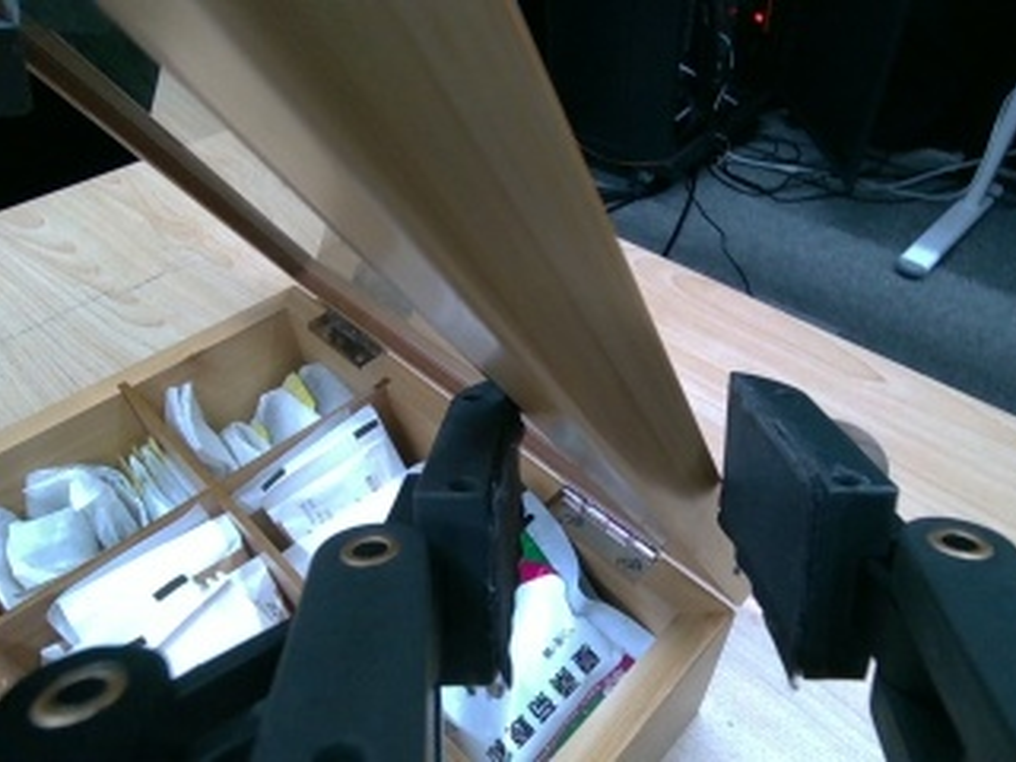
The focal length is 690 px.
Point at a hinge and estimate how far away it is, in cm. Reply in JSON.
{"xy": [595, 528], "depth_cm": 21.8}
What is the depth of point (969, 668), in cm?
5.4
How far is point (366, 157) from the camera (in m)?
0.048
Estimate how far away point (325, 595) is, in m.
0.063
